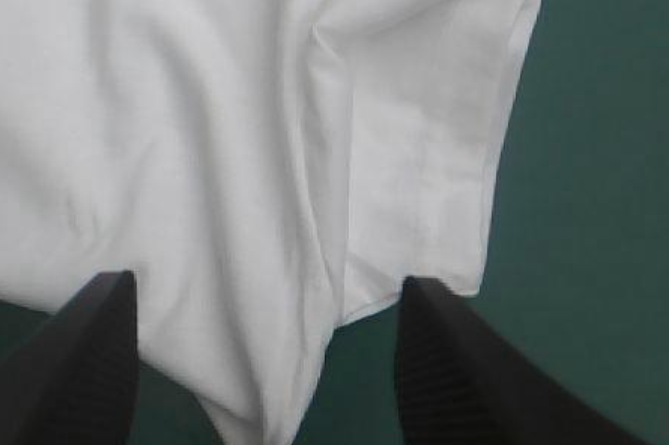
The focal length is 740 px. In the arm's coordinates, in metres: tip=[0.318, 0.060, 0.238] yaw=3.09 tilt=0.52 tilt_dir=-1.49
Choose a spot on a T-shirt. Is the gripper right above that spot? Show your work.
T-shirt: at (194, 47)
Going straight down, the gripper lands at: (290, 283)
Gap right in the image ~ -0.039 m
Gap up in the image ~ 0.088 m
Image right, in the arm's axes = (cos(yaw), sin(yaw)) = (cos(3.09), sin(3.09)) = (-0.999, 0.052)
Image up, in the arm's axes = (-sin(yaw), cos(yaw)) = (-0.052, -0.999)
Move = gap right * image right + gap up * image up = -0.039 * (-0.999, 0.052) + 0.088 * (-0.052, -0.999) = (0.034, -0.090) m
Goal = tip + move = (0.318, 0.060) + (0.034, -0.090) = (0.352, -0.030) m
Distance to move = sqrt(0.034**2 + (-0.090)**2) = 0.096 m
Lined up (within 0.02 m)? 0.096 >= 0.02, so no
